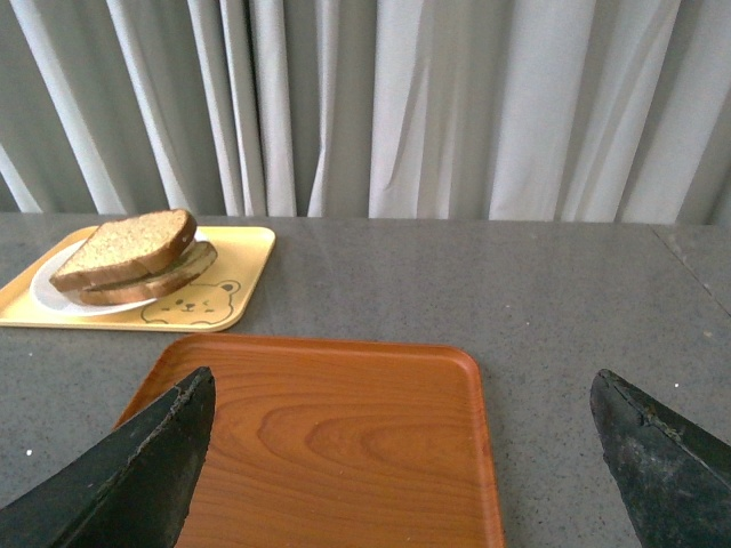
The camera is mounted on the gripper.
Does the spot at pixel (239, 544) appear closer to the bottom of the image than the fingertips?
Yes.
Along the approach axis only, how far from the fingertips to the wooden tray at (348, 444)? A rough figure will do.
7 in.
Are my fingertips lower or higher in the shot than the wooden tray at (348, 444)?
Higher.
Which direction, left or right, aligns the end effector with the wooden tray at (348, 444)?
Left.
